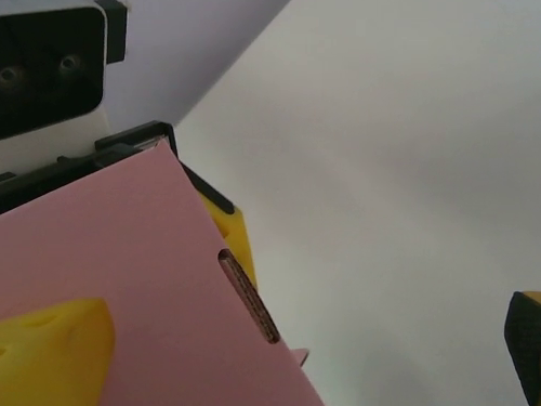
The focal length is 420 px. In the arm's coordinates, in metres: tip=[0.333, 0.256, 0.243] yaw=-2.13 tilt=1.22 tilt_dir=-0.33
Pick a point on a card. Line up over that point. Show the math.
Card: at (124, 257)
Spot straight below the gripper: below the picture
Gap right in the picture ≈ -0.035 m
Gap up in the picture ≈ 0.012 m
Picture right, in the arm's axes = (cos(yaw), sin(yaw)) = (cos(-2.13), sin(-2.13)) = (-0.531, -0.848)
Picture up, in the arm's axes = (-sin(yaw), cos(yaw)) = (0.848, -0.531)
Move = gap right × picture right + gap up × picture up = -0.035 × (-0.531, -0.848) + 0.012 × (0.848, -0.531) = (0.029, 0.023) m
Goal = tip + move = (0.333, 0.256) + (0.029, 0.023) = (0.362, 0.279) m
Length of the move = √(0.029² + 0.023²) = 0.037 m
Lined up already (within 0.02 m)? 0.037 ≥ 0.02, so no
